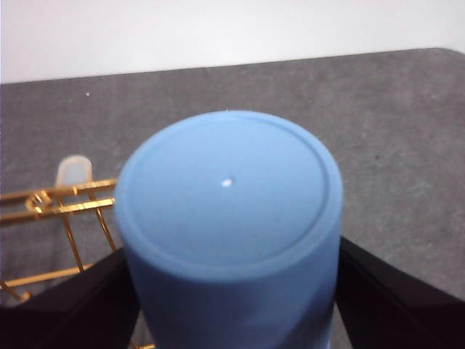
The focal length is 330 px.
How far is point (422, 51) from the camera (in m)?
0.672
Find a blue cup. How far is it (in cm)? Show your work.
Location: (228, 206)
Edges: (119, 229), (339, 229)
Size in the image = 339 - 119 = 220 px
Actual size ≈ 5.1 cm
Distance from the camera = focal length * actual size / size in the image = 330 * 5.1 / 220 = 7.6 cm
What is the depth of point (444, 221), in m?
0.375
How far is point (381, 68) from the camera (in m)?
0.614
